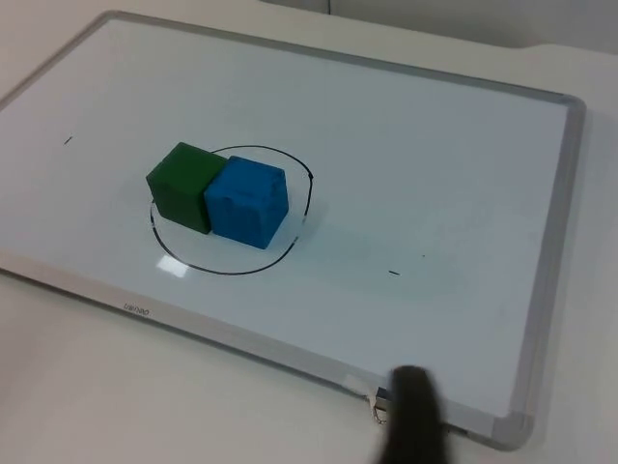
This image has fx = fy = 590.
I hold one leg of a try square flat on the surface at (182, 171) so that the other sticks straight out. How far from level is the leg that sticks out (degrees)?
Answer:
90
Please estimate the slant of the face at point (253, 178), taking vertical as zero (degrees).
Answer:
90
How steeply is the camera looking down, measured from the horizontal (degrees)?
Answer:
48
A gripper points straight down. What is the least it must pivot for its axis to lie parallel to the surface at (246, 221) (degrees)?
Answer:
1
